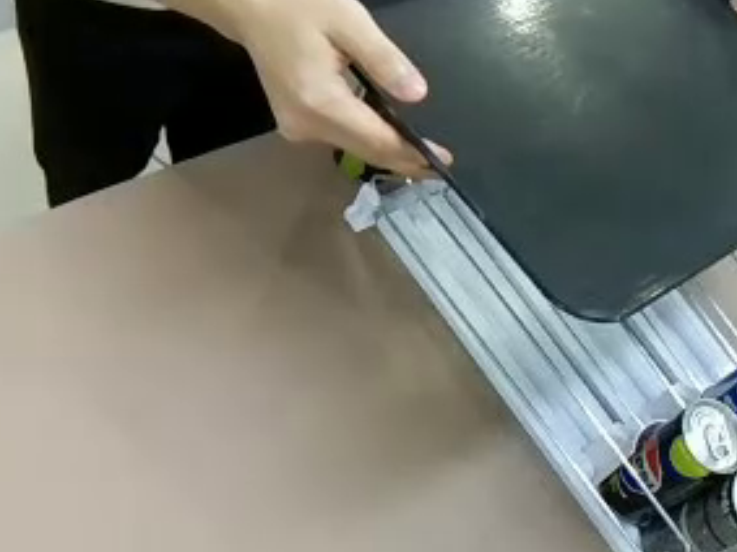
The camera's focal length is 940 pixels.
(1) What is the depth value of pixel [712, 399], in inches? Digits only.
Solution: 23
(2) depth of pixel [412, 102]
In inches, please. Digits only.
Solution: 21
(3) Guess how far pixel [675, 175] is from the lens. In inches, please. Digits only.
Solution: 23
(4) What depth does the camera see pixel [649, 14] at, in inches? Digits only.
Solution: 27
(5) Is pixel [626, 82] less than 50 inches from the camera? Write 1 for yes and 0 for no.
Solution: 1
(6) What depth would a depth sensor at the camera report for pixel [238, 212], in inches? Digits only.
Solution: 28
